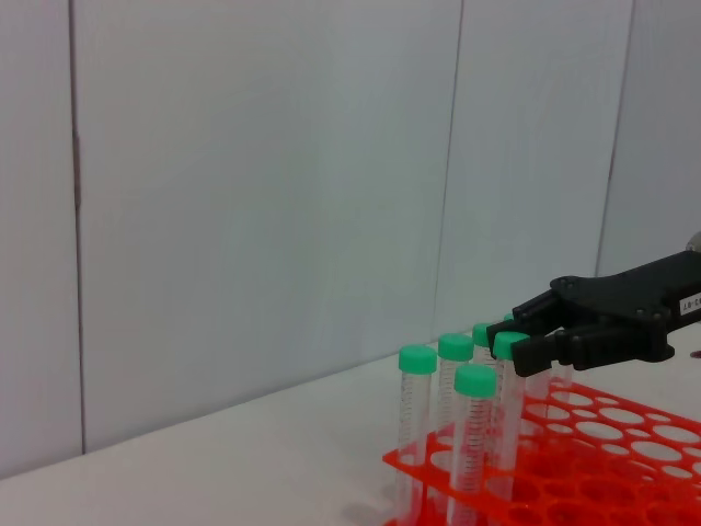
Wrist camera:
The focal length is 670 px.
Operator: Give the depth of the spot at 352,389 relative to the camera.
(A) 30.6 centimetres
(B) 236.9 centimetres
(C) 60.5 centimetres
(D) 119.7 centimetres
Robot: (C) 60.5 centimetres
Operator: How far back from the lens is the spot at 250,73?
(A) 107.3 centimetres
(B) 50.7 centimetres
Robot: (B) 50.7 centimetres
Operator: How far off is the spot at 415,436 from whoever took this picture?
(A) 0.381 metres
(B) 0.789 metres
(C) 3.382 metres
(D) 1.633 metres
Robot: (A) 0.381 metres
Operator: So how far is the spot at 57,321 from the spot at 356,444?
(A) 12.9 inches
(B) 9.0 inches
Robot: (B) 9.0 inches
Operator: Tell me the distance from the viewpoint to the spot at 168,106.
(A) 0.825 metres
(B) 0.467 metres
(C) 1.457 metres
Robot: (B) 0.467 metres
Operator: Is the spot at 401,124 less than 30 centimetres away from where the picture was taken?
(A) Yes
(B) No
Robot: (B) No
